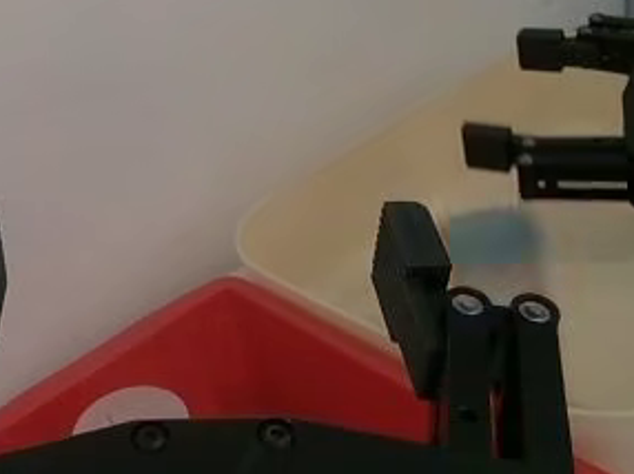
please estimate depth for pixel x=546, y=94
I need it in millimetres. 666 millimetres from the camera.
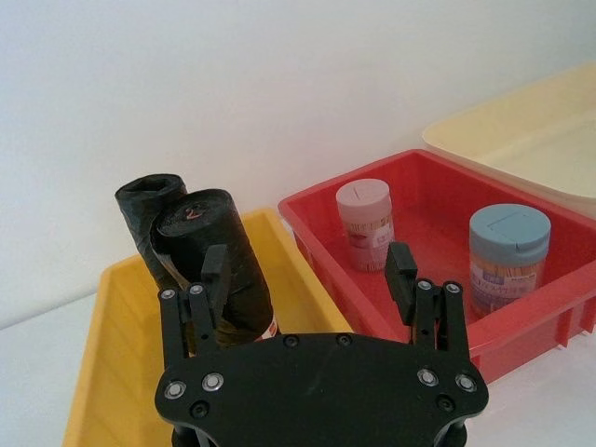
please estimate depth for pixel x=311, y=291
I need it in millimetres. 258 millimetres from the camera.
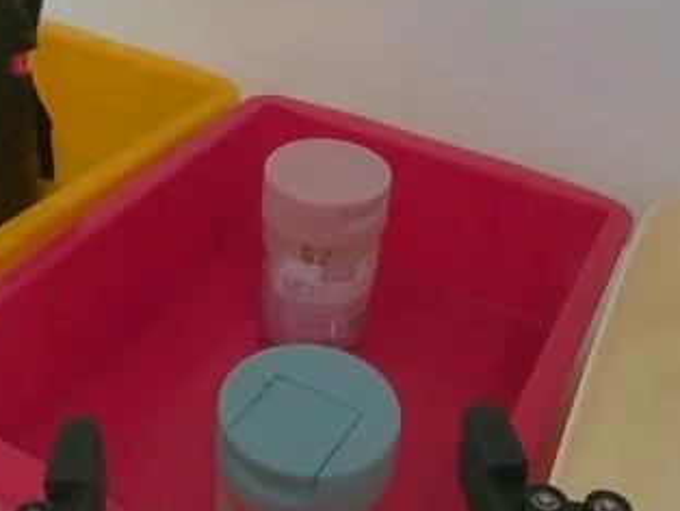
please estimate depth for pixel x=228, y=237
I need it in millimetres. 411 millimetres from the camera.
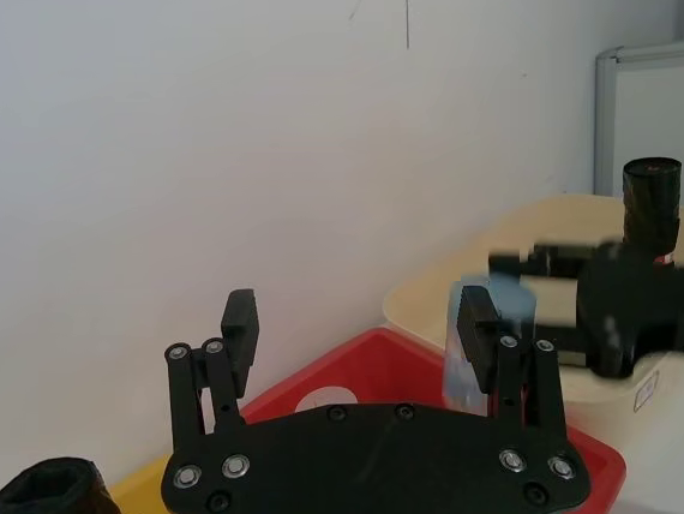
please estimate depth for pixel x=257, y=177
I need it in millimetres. 429 millimetres from the camera.
